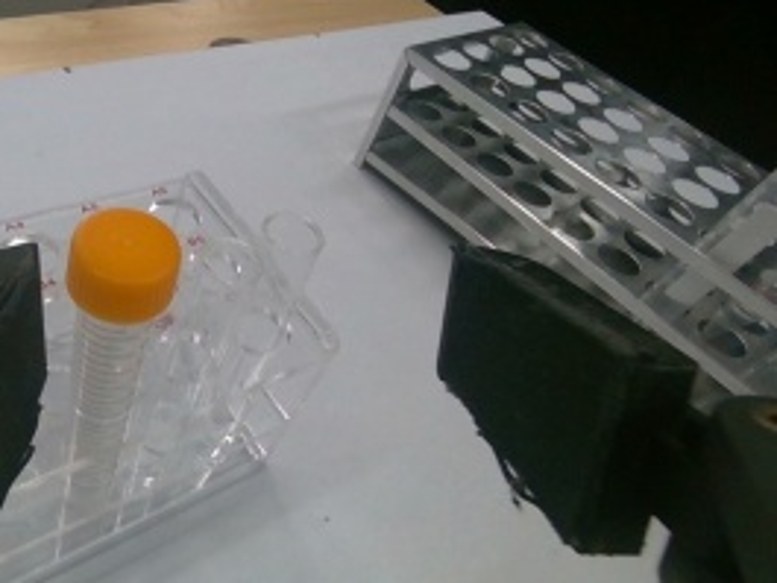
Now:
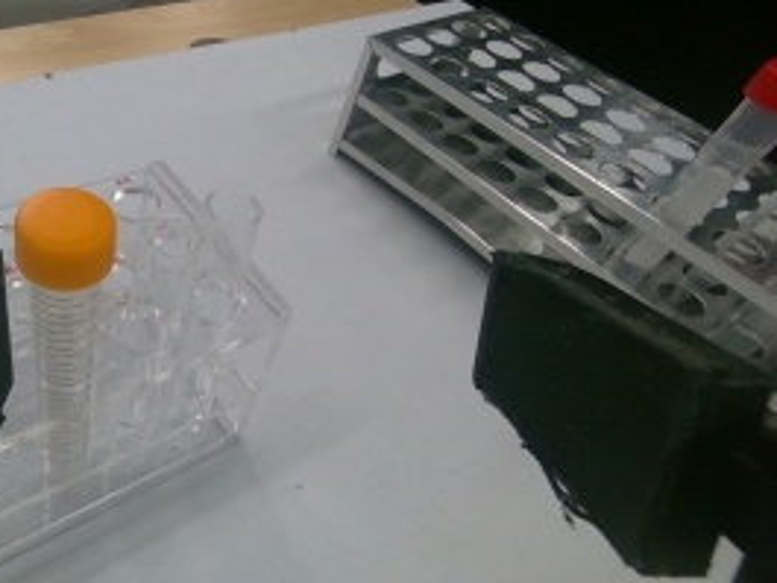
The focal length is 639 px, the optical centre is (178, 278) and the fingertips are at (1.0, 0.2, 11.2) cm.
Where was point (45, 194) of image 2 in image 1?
[103, 216]
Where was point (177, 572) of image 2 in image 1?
out of view
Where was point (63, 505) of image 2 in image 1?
[82, 535]
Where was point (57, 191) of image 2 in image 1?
[115, 213]
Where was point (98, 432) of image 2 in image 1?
[124, 459]
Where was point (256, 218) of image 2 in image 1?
[317, 247]
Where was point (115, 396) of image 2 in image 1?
[146, 424]
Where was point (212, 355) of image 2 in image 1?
[250, 383]
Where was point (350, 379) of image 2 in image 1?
[378, 405]
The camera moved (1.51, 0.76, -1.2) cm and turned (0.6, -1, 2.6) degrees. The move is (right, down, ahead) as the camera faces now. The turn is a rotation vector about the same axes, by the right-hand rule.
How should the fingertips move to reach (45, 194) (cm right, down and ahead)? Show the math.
Same point in image 1: (103, 216)
Lens distortion: small
Without the rotation = (103, 216) rotated by (-0.6, 1, -2.6) degrees = (112, 226)
Parallax in x = 112 − 45 = 67 px
Pixels from centre = 112 − 178 = -66 px
Depth = (focal length × move right − pixels from centre × move ahead) ÷ parallax = (639 × 1.51 − (-66) × (-1.2)) ÷ 67 = (964.89 − 79.2) ÷ 67 = 885.69 ÷ 67 = 13.2 cm
Right of the camera = (x − centre x) × depth ÷ focal length = (45 − 178) × 13.2 ÷ 639 = -2.7 cm
Down from the camera = (y − centre y) × depth ÷ focal length = (194 − 278) × 13.2 ÷ 639 = -1.7 cm
From the fingertips = (right, down, depth) − fingertips = (-2.7, -1.7, 13.2) − (1.0, 0.2, 11.2) = (-3.7, -1.9, 2.0) cm
Is that point where the fingertips would close? no
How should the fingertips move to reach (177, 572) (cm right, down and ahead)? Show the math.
Same point in image 1: out of view, so can't triangulate
Depth by eye ≈ 20.3 cm
Right of the camera = (x − centre x) × depth ÷ focal length = (177 − 178) × 20.3 ÷ 639 = 0.0 cm
Down from the camera = (y − centre y) × depth ÷ focal length = (572 − 278) × 20.3 ÷ 639 = 9.3 cm
From the fingertips = (right, down, depth) − fingertips = (0.0, 9.3, 20.3) − (1.0, 0.2, 11.2) = (-1.0, 9.1, 9.1) cm
Is that point where the fingertips would close? no
